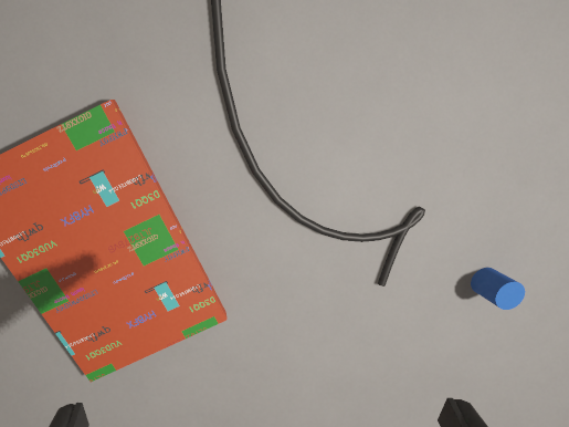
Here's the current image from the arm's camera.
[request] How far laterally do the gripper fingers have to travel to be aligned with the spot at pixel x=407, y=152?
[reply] I need to move sideways to line up with the spot at pixel x=407, y=152, and the move is 0.122 m right.
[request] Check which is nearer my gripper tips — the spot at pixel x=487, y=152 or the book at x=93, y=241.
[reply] The fingertips lie closer to one of the spot at pixel x=487, y=152 and the book at x=93, y=241: the book at x=93, y=241.
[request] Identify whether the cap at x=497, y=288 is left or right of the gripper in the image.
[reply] For alignment with the cap at x=497, y=288, the direction of travel is right.
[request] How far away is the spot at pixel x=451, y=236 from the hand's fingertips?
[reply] The straight-line distance between the gripper tips and the spot at pixel x=451, y=236 is 0.282 m.
